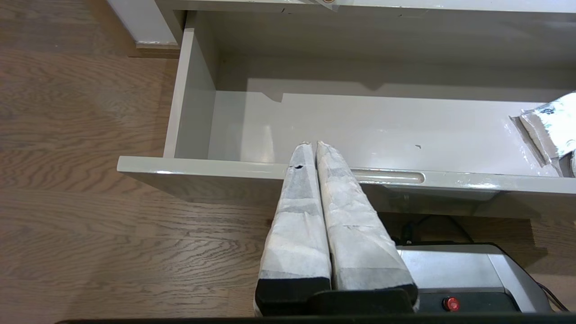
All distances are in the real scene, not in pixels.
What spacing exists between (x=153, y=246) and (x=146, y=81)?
58.3cm

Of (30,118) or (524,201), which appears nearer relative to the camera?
(524,201)

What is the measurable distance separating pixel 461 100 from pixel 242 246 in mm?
685

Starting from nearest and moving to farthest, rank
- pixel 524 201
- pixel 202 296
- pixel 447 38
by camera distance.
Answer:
pixel 524 201 → pixel 447 38 → pixel 202 296

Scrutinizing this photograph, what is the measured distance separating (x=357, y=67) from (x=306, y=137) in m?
0.186

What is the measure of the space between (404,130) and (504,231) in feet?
2.016

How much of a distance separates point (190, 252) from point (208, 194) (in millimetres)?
532

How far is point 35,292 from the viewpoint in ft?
2.813

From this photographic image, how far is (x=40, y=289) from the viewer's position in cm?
85.9

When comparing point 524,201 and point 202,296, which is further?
point 202,296

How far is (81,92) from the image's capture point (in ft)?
3.409

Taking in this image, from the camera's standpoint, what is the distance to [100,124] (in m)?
1.003

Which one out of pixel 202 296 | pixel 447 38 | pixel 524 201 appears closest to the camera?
pixel 524 201

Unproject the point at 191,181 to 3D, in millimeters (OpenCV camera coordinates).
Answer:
(-117, 15, 356)

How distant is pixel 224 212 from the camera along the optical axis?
0.914 meters

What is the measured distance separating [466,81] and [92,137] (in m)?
1.106

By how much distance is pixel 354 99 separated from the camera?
0.585m

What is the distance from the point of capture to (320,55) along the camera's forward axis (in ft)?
1.939

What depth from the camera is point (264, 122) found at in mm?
574

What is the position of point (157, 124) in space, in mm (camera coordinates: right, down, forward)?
(-448, -149, 1001)

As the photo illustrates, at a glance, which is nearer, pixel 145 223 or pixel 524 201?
pixel 524 201

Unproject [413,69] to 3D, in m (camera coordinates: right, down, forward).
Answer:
(0.257, -0.203, 0.599)

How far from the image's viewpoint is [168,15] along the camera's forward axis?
42.0cm
